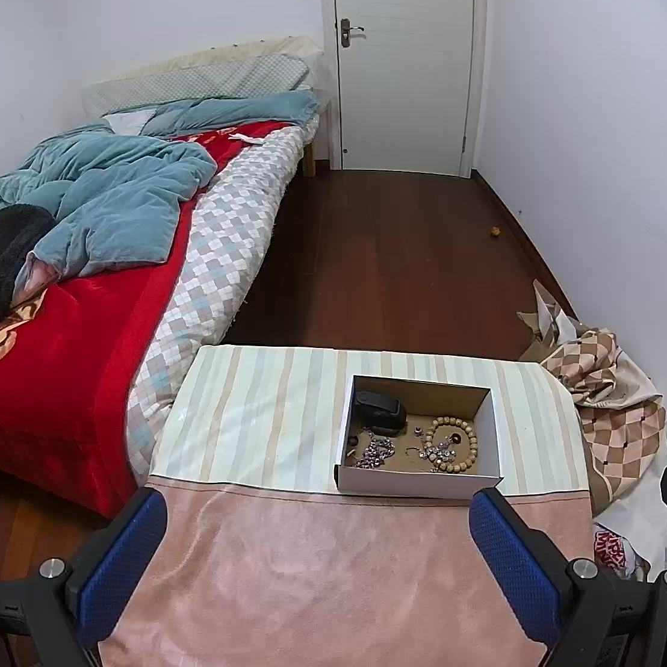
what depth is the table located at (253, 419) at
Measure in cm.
48.4 centimetres

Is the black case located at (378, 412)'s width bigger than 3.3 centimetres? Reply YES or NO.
YES

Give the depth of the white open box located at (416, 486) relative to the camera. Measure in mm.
380 millimetres

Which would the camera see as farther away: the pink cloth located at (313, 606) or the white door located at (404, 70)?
The white door

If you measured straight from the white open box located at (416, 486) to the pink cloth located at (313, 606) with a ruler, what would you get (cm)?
17.1 centimetres

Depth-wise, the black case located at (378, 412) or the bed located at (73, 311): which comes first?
The black case

